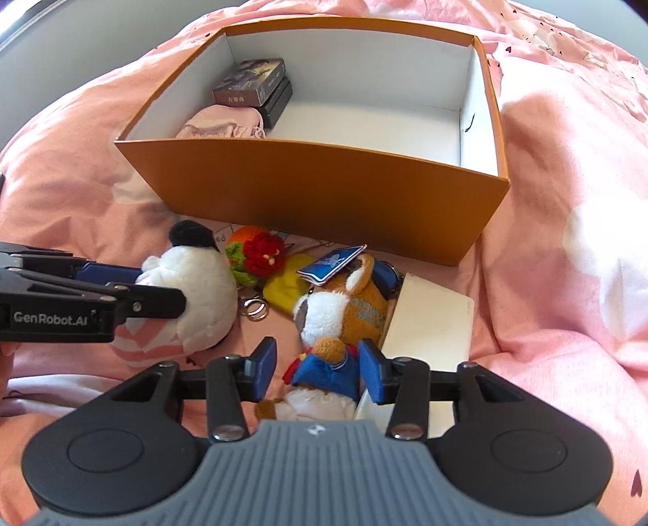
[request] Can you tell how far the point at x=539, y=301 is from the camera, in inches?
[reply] Roughly 6.8 in from the viewpoint.
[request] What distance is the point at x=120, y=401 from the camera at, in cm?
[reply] It's about 6.1 cm away.
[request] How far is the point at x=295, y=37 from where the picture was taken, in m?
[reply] Looks like 0.266 m.
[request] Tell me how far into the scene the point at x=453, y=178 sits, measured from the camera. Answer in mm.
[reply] About 148 mm.
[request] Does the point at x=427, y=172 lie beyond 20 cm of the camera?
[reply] No.
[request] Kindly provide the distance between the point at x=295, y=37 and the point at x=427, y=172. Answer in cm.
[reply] roughly 25.4 cm
